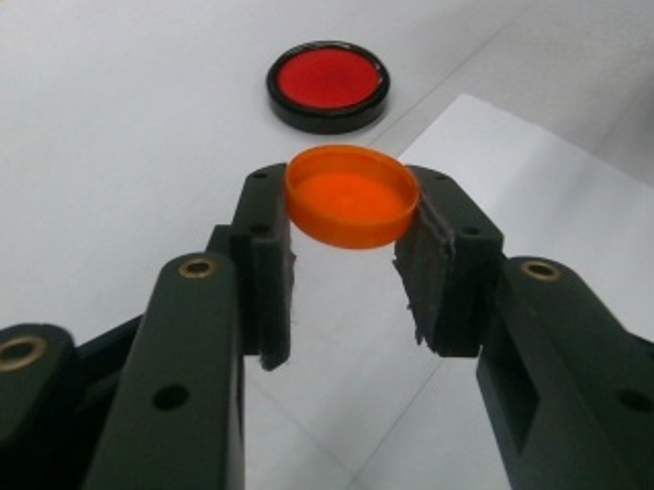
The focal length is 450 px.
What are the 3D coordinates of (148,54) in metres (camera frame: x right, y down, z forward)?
(-0.114, -0.122, 0.279)

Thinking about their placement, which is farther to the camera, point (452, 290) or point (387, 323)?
point (387, 323)

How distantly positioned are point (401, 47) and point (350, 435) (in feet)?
0.774

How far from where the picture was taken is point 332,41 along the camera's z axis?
0.865 ft

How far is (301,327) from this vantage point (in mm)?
176

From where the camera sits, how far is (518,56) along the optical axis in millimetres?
280

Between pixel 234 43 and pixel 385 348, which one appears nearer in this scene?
pixel 385 348

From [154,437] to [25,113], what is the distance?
10.71 inches

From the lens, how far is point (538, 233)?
0.664 feet

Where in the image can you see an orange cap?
[352,194]

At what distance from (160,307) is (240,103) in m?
0.210

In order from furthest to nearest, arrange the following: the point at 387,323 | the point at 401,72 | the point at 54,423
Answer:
the point at 401,72 > the point at 387,323 > the point at 54,423

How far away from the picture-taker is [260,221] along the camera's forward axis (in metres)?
0.081

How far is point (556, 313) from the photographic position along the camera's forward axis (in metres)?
0.063

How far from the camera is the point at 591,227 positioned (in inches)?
8.06

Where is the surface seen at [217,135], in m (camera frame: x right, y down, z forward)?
(-0.059, -0.059, 0.237)

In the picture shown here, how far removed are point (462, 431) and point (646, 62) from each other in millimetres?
264

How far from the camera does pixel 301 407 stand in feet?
0.519
